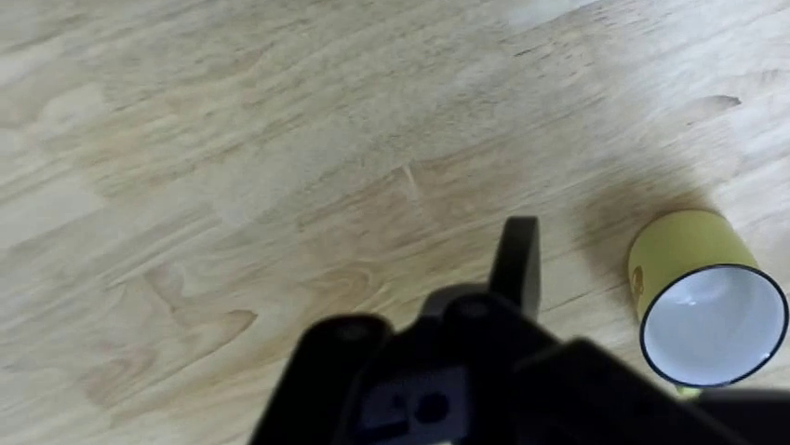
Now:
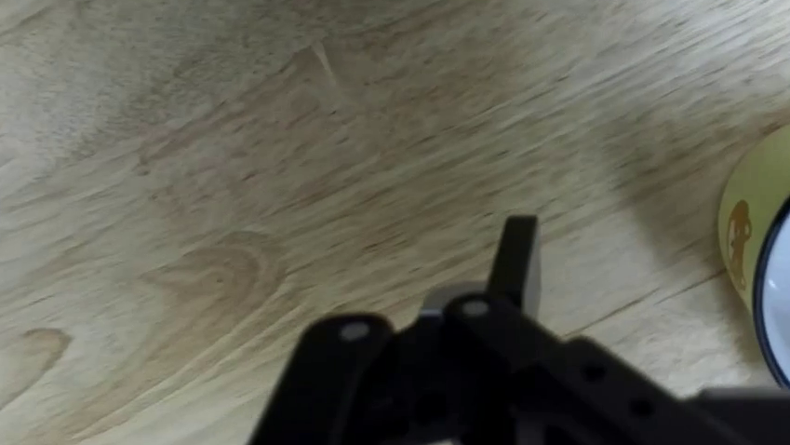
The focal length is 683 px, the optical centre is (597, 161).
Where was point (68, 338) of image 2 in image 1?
[255, 315]
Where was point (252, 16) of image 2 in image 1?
[367, 150]
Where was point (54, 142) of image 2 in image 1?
[245, 214]
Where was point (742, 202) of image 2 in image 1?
[639, 268]
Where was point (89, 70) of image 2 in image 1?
[267, 177]
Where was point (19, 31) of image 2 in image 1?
[223, 155]
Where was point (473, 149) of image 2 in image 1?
[493, 220]
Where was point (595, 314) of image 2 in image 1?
[558, 301]
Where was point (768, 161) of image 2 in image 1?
[654, 250]
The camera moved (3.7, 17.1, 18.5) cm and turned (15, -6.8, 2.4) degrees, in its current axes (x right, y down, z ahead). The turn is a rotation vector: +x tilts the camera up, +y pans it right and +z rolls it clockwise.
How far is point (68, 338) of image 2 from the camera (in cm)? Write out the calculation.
In image 1: (255, 315)
Lens distortion: small
With the camera's turn undone = (255, 315) rotated by (-15, 6.8, -2.4) degrees = (334, 519)
Disparity in x = 334 − 68 = 266 px
Pixels from centre = 334 − 597 = -263 px
Depth = (focal length × move right − pixels from centre × move ahead) ÷ disparity = (683 × 3.7 − (-263) × 18.5) ÷ 266 = (2527.1 − (-4865.5)) ÷ 266 = 7392.6 ÷ 266 = 27.8 cm
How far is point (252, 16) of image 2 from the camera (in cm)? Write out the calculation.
In image 1: (367, 150)
Lens distortion: small
With the camera's turn undone = (367, 150) rotated by (-15, 6.8, -2.4) degrees = (452, 338)
Disparity in y = 338 − 16 = 322 px
Pixels from centre = 338 − 161 = 177 px
Depth = (focal length × move down − pixels from centre × move ahead) ÷ disparity = (683 × 17.1 − 177 × 18.5) ÷ 322 = (11679.3 − 3274.5) ÷ 322 = 8404.8 ÷ 322 = 26.1 cm
